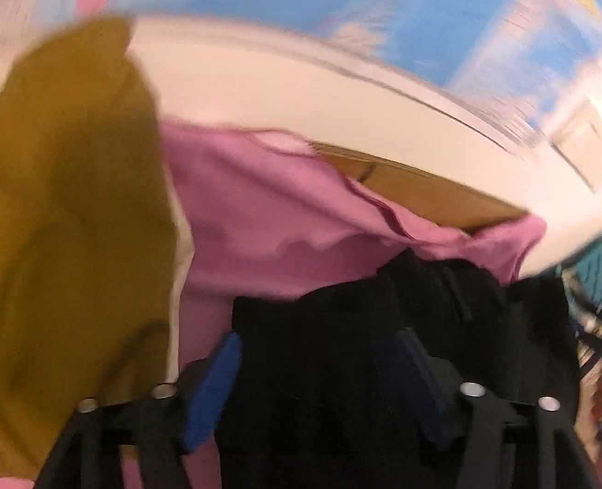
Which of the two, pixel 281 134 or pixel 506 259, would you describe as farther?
pixel 506 259

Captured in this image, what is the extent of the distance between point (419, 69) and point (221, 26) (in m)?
0.140

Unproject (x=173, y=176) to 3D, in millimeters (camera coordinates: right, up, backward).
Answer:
(-105, 57, -213)

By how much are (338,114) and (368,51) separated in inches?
2.28

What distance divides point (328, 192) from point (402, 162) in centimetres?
7.7

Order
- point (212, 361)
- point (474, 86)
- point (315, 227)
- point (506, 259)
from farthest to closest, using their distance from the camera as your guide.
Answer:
point (506, 259) > point (315, 227) > point (474, 86) > point (212, 361)

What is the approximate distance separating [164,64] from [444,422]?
0.771 feet

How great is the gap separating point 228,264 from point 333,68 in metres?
0.169

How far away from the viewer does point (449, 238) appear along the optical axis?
0.320m

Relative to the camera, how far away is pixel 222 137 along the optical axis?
0.202 meters

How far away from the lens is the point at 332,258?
27.3cm

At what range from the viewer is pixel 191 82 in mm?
168

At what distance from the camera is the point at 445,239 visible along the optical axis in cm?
31.7

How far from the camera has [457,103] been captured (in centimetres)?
19.2

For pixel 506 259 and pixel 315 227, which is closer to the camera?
pixel 315 227

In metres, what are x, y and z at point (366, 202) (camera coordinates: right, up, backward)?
(0.063, 0.041, -0.272)

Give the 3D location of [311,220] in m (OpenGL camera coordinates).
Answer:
(0.010, 0.023, -0.273)

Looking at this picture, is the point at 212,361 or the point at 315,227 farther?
the point at 315,227

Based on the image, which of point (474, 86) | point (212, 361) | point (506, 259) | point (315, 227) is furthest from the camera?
point (506, 259)

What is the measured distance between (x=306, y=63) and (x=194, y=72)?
0.077 meters

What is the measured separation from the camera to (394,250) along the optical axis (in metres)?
0.296

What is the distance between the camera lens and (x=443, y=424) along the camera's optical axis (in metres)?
0.058

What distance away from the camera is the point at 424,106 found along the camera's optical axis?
198mm
